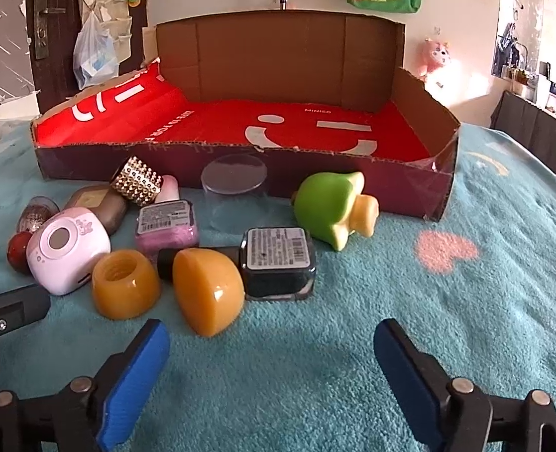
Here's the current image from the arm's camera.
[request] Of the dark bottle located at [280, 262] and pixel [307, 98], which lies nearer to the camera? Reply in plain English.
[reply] Should be the dark bottle located at [280, 262].
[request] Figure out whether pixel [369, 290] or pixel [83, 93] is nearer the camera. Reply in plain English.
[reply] Pixel [369, 290] is closer.
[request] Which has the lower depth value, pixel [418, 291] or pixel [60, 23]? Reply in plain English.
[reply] That's pixel [418, 291].
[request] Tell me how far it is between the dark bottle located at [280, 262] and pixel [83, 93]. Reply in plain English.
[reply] Roughly 314 mm in a straight line.
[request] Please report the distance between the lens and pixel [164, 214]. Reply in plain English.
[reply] Maybe 165 mm.
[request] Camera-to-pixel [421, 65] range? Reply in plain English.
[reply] Pixel [421, 65] sits about 1195 mm away.
